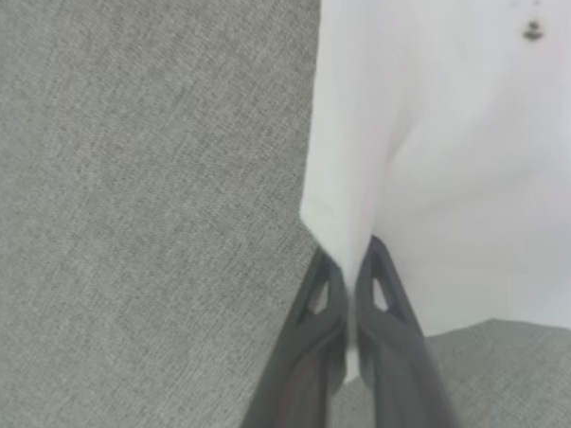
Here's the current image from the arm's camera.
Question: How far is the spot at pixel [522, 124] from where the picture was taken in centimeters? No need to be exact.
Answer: 12 cm

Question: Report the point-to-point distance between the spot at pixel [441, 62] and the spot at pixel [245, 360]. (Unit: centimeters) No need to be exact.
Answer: 12 cm

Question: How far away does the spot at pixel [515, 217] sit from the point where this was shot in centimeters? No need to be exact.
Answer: 12 cm

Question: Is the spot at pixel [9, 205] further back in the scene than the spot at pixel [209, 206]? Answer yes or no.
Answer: yes

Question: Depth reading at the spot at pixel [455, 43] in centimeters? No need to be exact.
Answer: 12 cm

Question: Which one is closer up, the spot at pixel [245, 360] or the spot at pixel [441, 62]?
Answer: the spot at pixel [441, 62]

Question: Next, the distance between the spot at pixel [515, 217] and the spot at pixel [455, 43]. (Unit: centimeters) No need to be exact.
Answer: 5 cm

